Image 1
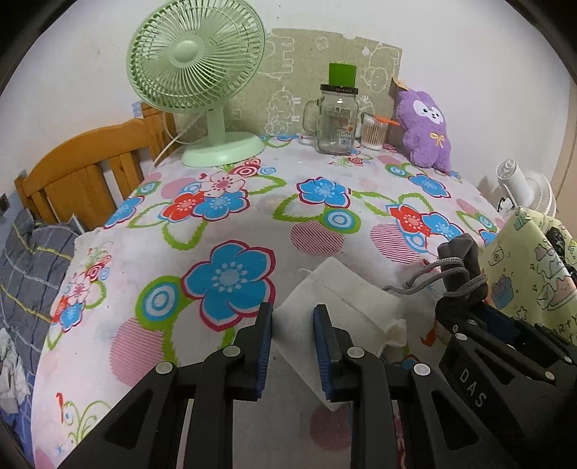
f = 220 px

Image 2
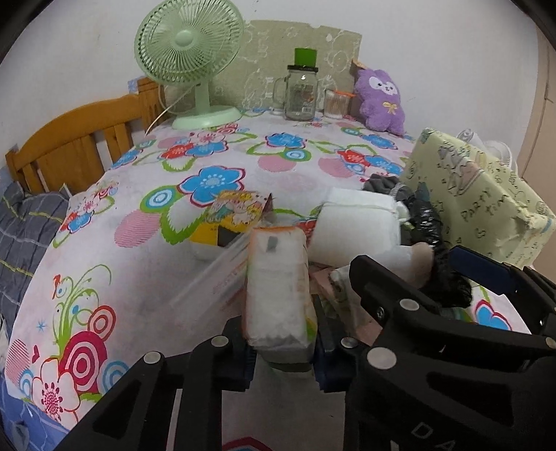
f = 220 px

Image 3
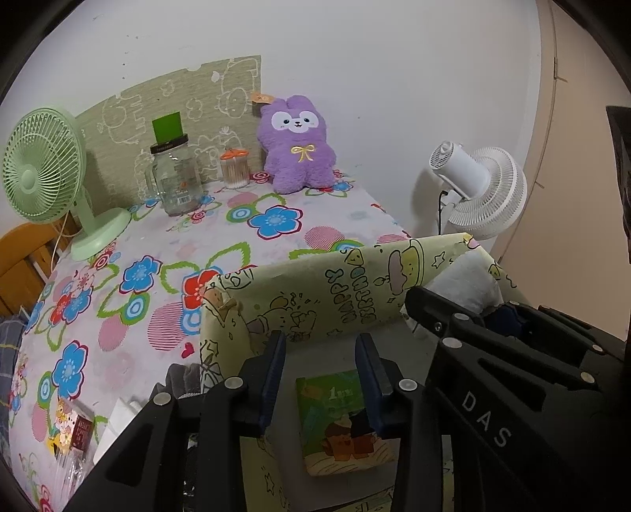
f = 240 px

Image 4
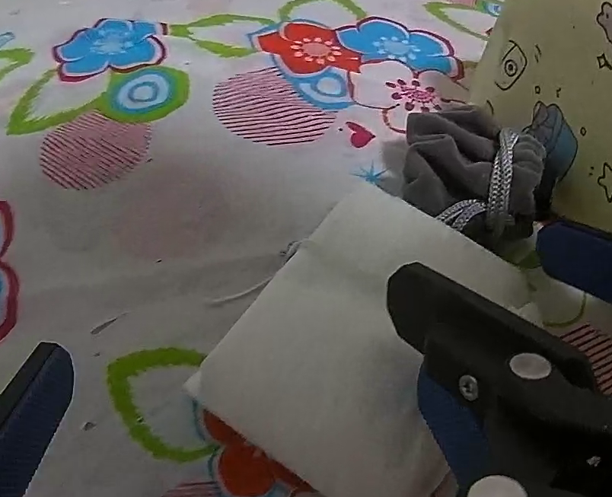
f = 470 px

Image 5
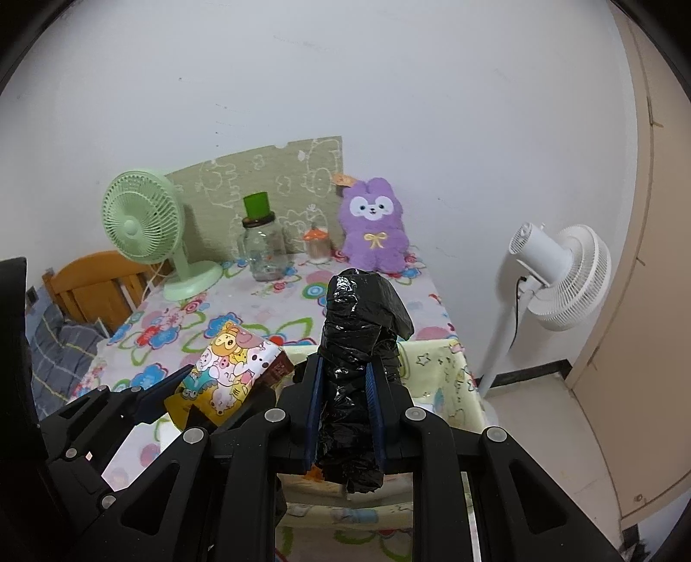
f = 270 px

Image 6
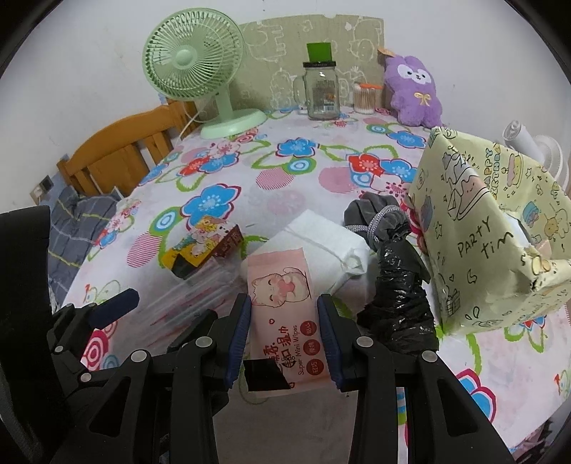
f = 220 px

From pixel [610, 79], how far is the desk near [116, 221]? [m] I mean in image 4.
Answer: Roughly 0.189 meters
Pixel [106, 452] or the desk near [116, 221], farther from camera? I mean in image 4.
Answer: The desk near [116, 221]
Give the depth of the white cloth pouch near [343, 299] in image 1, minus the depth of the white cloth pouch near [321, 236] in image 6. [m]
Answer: -0.038 meters
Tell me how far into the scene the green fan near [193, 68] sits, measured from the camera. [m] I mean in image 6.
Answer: Roughly 0.286 meters
